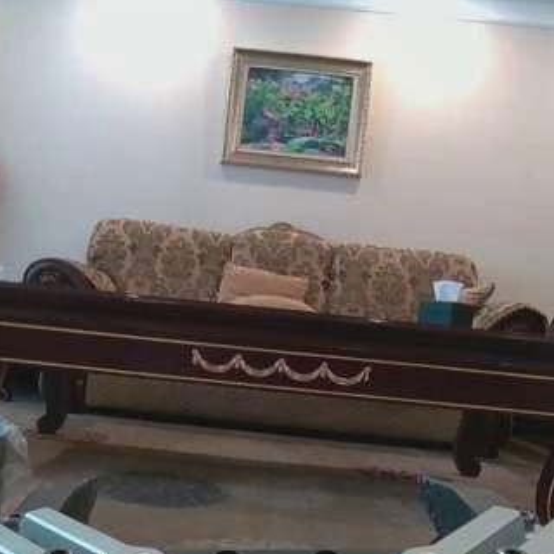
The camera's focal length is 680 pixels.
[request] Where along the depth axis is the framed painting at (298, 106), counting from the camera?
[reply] 383 cm
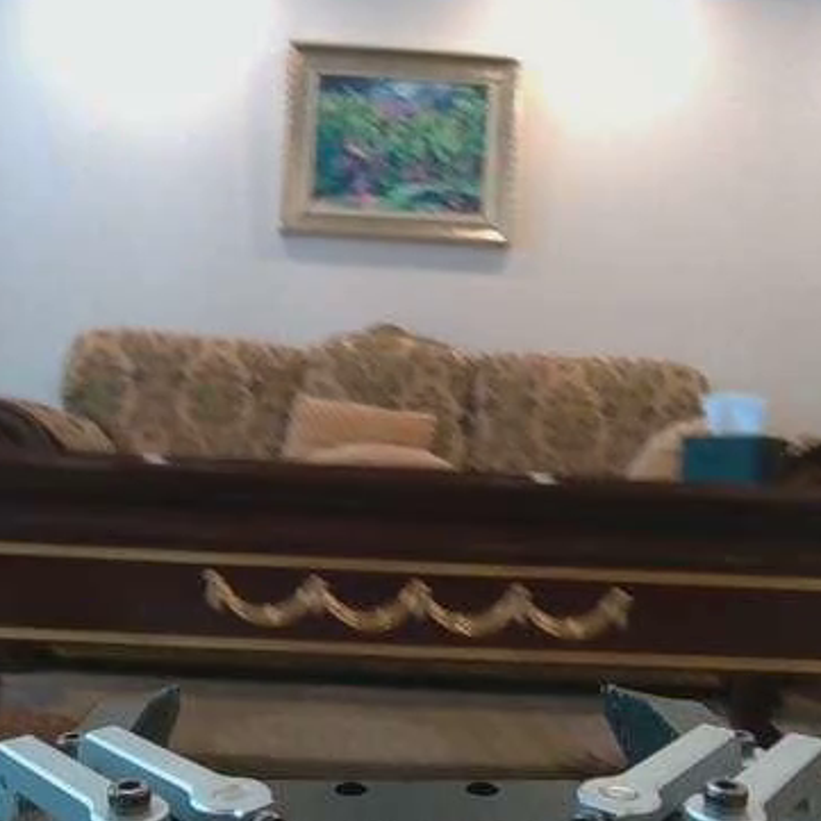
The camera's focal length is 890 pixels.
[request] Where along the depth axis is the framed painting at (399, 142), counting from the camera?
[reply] 309 cm
